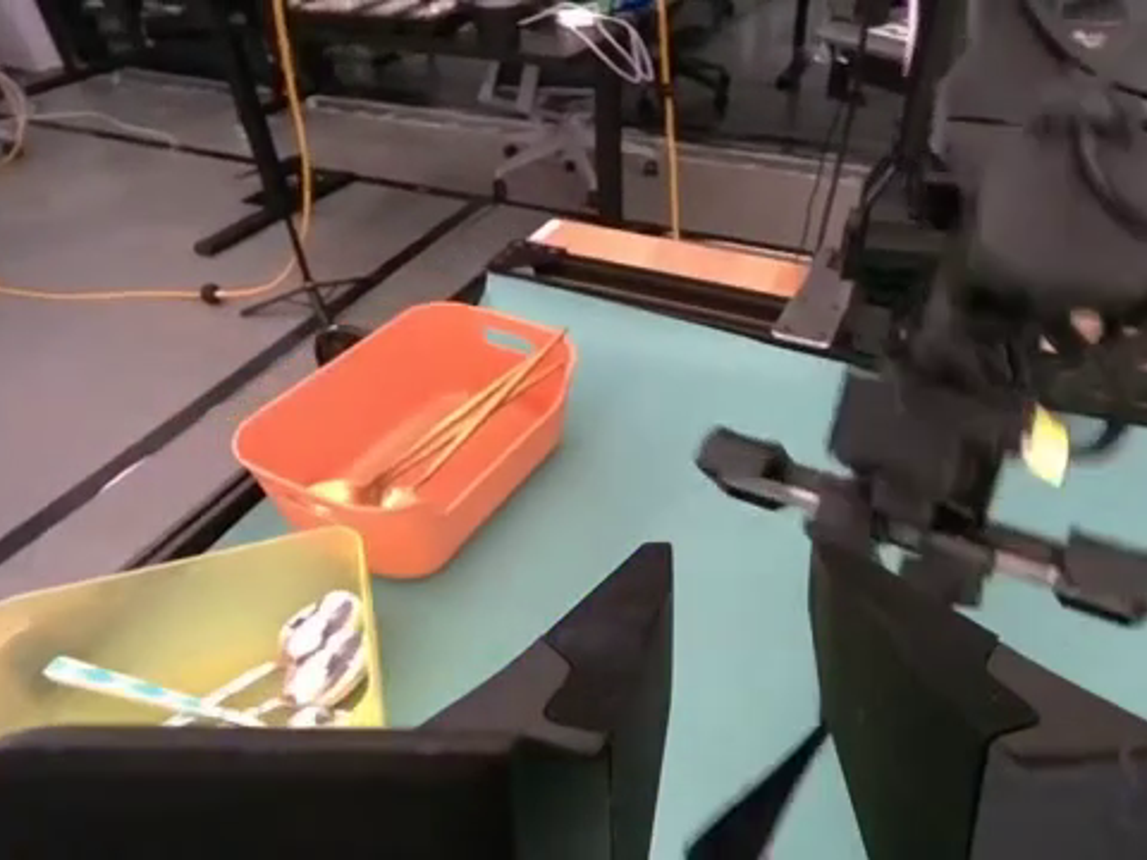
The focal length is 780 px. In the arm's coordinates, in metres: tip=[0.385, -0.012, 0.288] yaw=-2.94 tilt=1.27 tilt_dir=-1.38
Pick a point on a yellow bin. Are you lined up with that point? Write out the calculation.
Yellow bin: pixel (173, 622)
Going straight down, the gripper lands: below the image
Error right in the image: about -0.272 m
Error up in the image: about 0.201 m
Image right, in the arm's axes = (cos(yaw), sin(yaw)) = (cos(-2.94), sin(-2.94)) = (-0.980, -0.200)
Image up, in the arm's axes = (-sin(yaw), cos(yaw)) = (0.200, -0.980)
Move = error right * image right + error up * image up = -0.272 * (-0.980, -0.200) + 0.201 * (0.200, -0.980) = (0.307, -0.143) m
New position = tip + move = (0.385, -0.012) + (0.307, -0.143) = (0.692, -0.155) m
Length of the move = sqrt(0.307^2 + (-0.143)^2) = 0.339 m
Lined up (within 0.02 m)? 0.339 >= 0.02, so no
